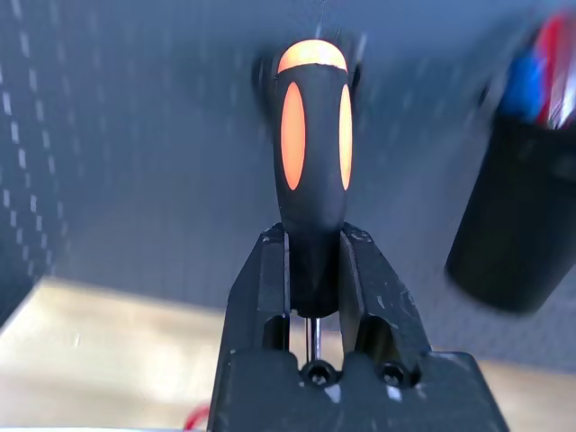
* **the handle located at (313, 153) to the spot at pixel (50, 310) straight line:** 383 mm
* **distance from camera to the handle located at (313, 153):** 110 mm
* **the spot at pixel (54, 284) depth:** 391 mm
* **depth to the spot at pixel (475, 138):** 264 mm
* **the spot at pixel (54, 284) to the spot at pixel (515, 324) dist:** 523 mm
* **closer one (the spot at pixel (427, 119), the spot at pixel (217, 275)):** the spot at pixel (427, 119)
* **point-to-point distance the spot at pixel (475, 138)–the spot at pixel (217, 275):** 269 mm
